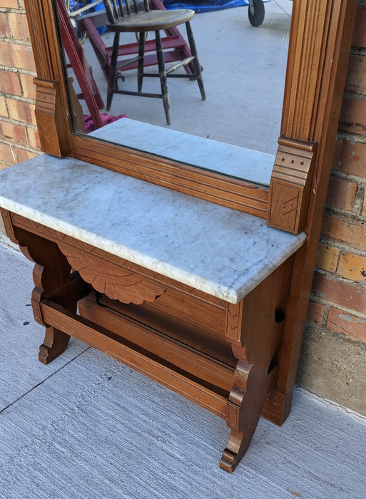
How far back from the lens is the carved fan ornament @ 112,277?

Close to 198.9 centimetres.

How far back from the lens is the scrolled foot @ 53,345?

Close to 238.8 centimetres.

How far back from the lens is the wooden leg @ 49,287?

Close to 233.9 centimetres.

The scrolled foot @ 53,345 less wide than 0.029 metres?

No

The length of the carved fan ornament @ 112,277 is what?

Estimated 28.4 centimetres.

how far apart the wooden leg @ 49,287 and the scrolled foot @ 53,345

Around 18.7 centimetres.

